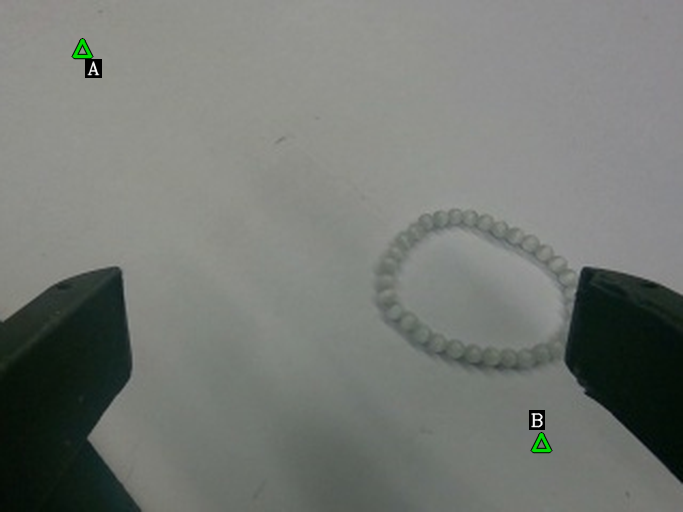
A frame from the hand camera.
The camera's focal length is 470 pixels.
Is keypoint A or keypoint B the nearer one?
keypoint B
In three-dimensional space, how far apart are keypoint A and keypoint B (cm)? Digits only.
24.2
